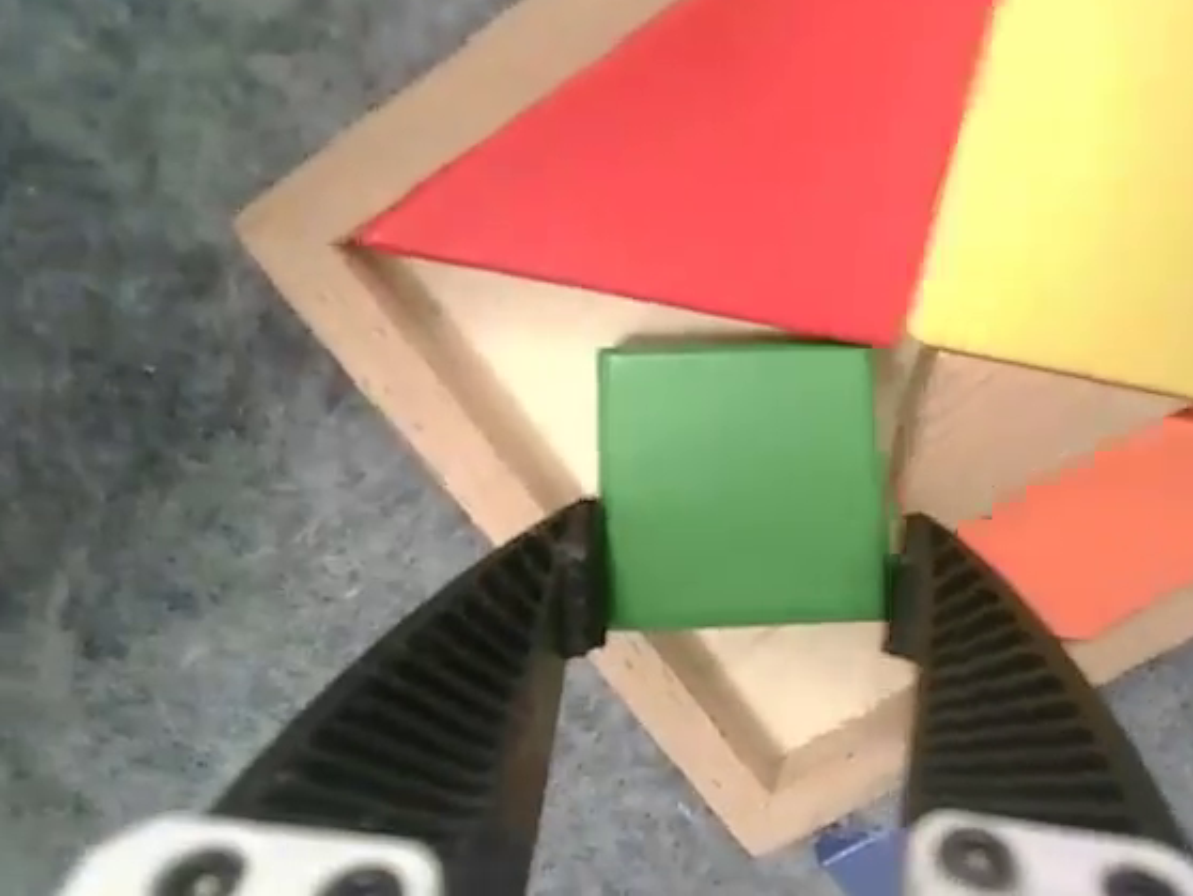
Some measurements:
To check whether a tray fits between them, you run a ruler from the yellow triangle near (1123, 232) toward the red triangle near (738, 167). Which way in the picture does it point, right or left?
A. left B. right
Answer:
A
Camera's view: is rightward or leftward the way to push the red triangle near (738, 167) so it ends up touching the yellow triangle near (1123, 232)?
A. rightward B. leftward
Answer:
A
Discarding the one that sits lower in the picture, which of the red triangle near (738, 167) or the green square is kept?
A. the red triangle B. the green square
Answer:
A
